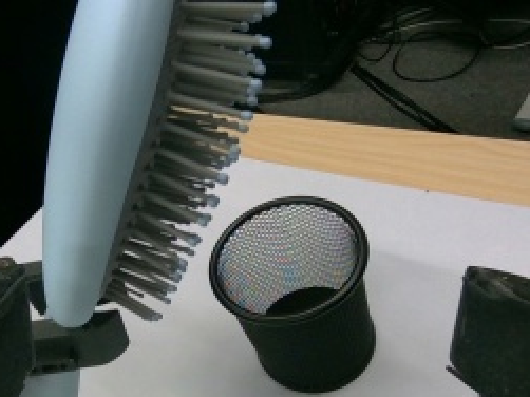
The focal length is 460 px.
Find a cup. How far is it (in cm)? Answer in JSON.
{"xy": [288, 258], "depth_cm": 30.5}
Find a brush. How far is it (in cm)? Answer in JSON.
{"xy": [134, 68], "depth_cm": 9.9}
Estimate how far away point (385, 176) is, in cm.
43.4
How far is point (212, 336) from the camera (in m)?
0.36
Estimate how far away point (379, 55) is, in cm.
166.6
